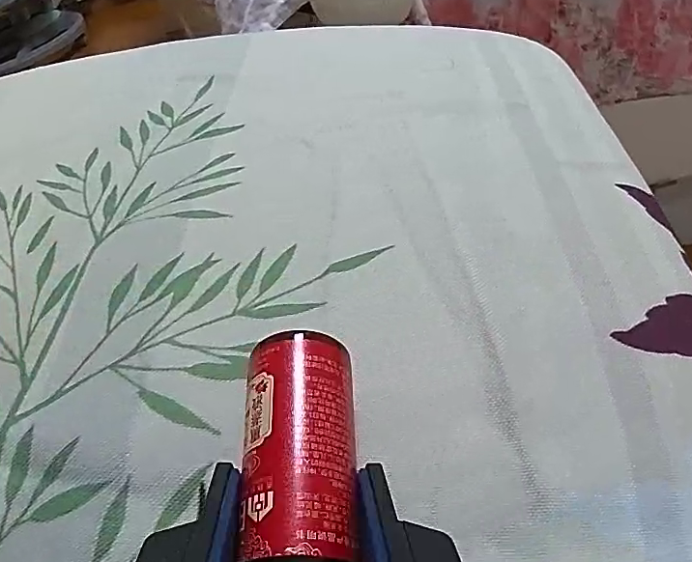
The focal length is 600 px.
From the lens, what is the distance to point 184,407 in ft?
0.463

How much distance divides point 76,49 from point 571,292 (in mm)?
2387

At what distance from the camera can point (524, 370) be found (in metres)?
0.149

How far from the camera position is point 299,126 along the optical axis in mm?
235

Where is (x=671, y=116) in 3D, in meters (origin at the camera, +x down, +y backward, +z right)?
(-0.252, -0.769, 0.483)

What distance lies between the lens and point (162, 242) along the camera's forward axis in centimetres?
18.7

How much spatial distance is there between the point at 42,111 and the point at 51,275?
140 millimetres

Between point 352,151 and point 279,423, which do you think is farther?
point 352,151

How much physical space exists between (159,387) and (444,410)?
0.072m

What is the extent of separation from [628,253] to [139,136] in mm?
195

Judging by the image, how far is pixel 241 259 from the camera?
18.0 centimetres

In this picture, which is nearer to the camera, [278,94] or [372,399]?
[372,399]

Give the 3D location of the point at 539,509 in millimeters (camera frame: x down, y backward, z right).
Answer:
(50, -122, 44)

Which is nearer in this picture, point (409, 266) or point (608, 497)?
point (608, 497)

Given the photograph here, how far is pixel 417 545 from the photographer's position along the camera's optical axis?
3.43 inches

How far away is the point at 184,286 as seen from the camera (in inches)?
6.76

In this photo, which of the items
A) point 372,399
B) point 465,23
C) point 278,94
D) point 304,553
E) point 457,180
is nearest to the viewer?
point 304,553

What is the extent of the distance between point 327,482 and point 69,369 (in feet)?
0.286

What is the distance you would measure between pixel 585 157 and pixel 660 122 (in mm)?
684

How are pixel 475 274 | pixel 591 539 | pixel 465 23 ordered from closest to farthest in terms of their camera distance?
pixel 591 539 → pixel 475 274 → pixel 465 23

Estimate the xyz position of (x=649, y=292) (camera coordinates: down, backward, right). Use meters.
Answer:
(0.002, -0.170, 0.095)

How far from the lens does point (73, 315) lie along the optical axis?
165 millimetres

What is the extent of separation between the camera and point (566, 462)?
0.425ft
